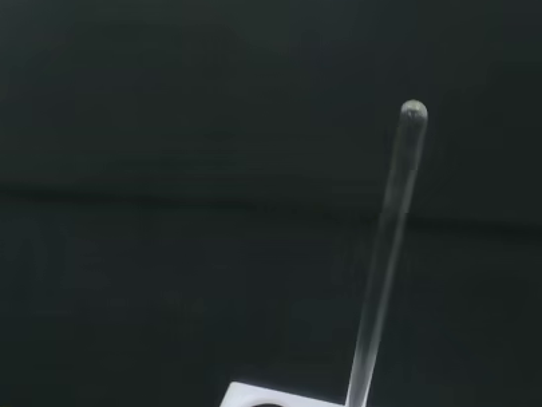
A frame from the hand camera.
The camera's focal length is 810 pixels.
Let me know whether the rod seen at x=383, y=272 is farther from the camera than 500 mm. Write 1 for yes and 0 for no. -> 0
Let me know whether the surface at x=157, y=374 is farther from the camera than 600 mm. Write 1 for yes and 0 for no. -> 0
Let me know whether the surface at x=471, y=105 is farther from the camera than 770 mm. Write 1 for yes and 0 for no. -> 0
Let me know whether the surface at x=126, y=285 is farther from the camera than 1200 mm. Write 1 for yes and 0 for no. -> 0
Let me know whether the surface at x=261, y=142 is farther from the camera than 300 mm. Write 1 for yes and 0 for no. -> 1
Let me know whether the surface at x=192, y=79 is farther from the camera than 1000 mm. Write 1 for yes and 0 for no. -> 0
